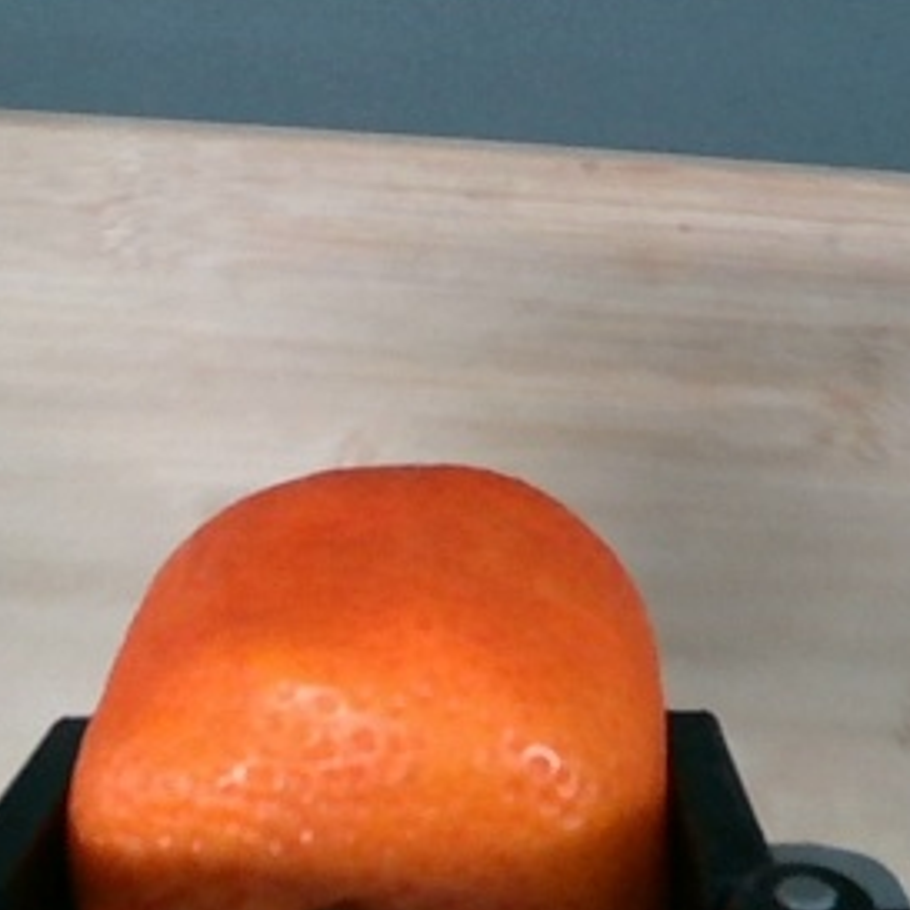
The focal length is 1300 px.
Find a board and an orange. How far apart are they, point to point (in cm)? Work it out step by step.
Board: pixel (391, 395), depth ~ 32.3 cm
Orange: pixel (371, 785), depth ~ 12.1 cm
Gap across the image ~ 3.0 cm
Depth gap = 32.3 - 12.1 = 20.2 cm
Total distance = sqrt(gap across the image**2 + depth gap**2) = sqrt(3.0**2 + 20.2**2) = 20.4 cm
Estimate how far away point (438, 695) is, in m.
0.125
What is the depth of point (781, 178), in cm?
30.5
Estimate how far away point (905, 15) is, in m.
0.304
